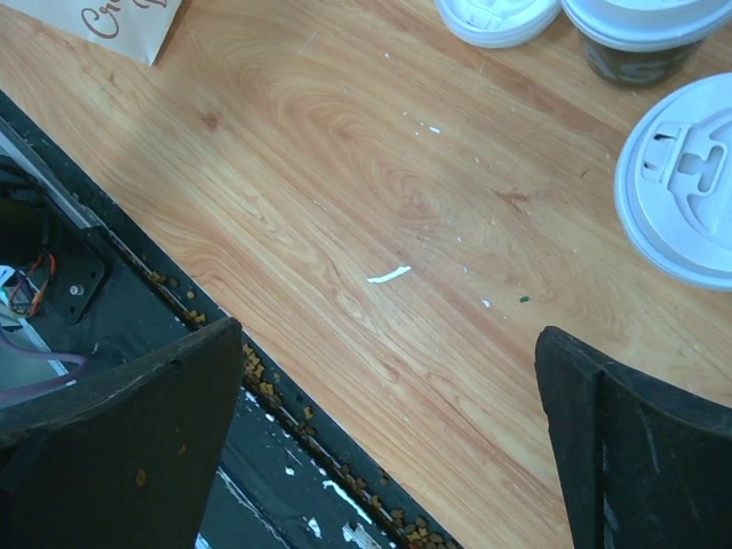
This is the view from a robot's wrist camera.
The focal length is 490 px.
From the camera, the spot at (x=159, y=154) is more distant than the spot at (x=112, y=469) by 0.359 metres.
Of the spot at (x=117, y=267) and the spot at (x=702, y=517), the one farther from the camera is the spot at (x=117, y=267).
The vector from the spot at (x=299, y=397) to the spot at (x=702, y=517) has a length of 0.358 metres.
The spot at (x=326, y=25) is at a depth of 0.382 metres.
